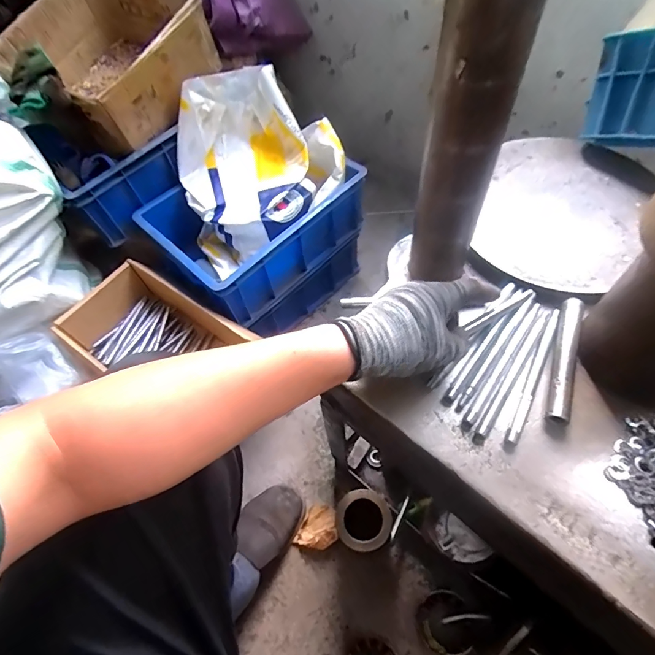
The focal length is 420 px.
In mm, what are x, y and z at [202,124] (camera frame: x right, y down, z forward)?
(-234, -379, 779)

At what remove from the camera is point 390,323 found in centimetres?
36.7

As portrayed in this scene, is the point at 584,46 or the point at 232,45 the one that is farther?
the point at 232,45

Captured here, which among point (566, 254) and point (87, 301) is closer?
point (566, 254)

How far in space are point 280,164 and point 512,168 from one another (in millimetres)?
496

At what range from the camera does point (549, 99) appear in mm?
821

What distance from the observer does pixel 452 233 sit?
42.8 centimetres

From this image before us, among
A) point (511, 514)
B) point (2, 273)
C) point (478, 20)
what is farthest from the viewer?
point (2, 273)

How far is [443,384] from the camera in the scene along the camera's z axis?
42.6cm

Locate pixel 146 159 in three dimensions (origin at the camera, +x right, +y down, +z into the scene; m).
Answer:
(-0.337, -0.314, 0.779)

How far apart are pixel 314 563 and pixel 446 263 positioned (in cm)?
58.3

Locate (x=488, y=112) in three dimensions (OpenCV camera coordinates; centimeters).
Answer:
(12.2, -16.4, 31.8)

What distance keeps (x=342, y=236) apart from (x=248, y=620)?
0.739 metres

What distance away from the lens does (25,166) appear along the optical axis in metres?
0.671

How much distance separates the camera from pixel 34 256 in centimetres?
73.3

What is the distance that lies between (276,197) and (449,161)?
0.522m

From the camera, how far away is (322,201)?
81.0 centimetres

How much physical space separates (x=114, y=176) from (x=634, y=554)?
2.928 ft

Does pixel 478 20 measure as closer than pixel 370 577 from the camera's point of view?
Yes

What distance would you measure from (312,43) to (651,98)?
86.3cm

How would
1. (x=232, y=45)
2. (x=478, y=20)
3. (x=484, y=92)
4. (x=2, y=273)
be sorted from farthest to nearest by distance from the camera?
(x=232, y=45) → (x=2, y=273) → (x=484, y=92) → (x=478, y=20)

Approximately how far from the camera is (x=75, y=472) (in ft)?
0.969

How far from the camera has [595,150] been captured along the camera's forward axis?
1.877 feet
